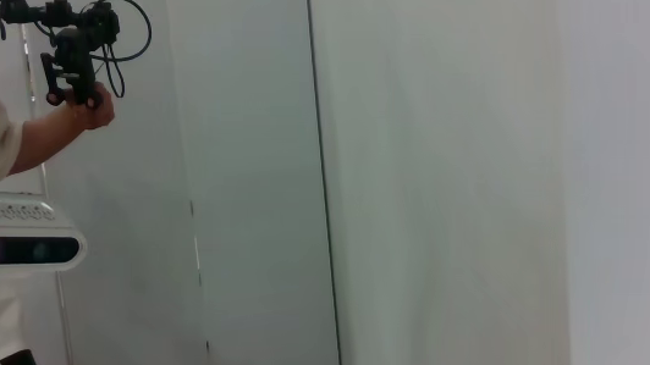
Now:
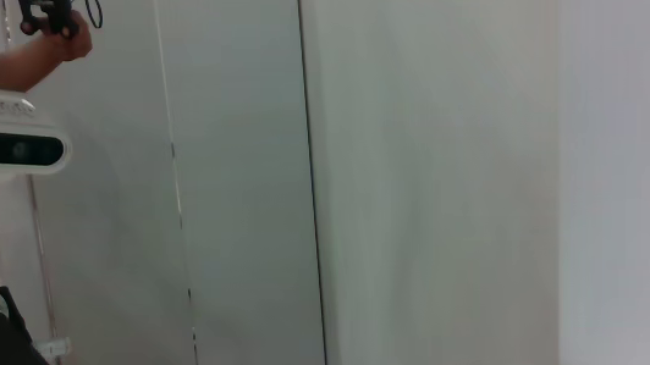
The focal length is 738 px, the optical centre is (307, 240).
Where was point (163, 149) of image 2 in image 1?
[182, 208]
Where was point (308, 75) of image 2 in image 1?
[323, 134]
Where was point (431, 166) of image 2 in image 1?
[444, 226]
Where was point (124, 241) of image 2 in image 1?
[143, 298]
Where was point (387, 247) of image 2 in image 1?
[403, 305]
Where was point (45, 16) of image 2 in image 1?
[70, 87]
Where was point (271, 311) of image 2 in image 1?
out of view
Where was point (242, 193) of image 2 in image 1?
[259, 250]
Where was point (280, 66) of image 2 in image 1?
[296, 126]
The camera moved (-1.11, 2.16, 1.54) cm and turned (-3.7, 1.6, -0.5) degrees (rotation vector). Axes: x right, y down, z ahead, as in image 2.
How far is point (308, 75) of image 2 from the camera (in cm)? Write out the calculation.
Match in image 1: (323, 134)
Lens distortion: small
With the camera's turn undone = (323, 134) rotated by (3.7, -1.6, 0.5) degrees = (304, 85)
Parallax in y = 85 - 75 = 10 px
Pixels from centre = 85 - 240 = -155 px
Depth = (focal length * move down - pixels from centre * move ahead) / parallax = (738 * 2.16 - (-155) * 1.54) / 10 = (1594.08 - (-238.7)) / 10 = 1832.78 / 10 = 183.3 cm
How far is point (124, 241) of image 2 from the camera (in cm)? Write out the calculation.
Match in image 1: (143, 298)
Lens distortion: small
With the camera's turn undone = (143, 298) rotated by (3.7, -1.6, 0.5) degrees = (121, 249)
Parallax in y = 249 - 241 = 8 px, too small to triangulate
Depth: about 189.9 cm
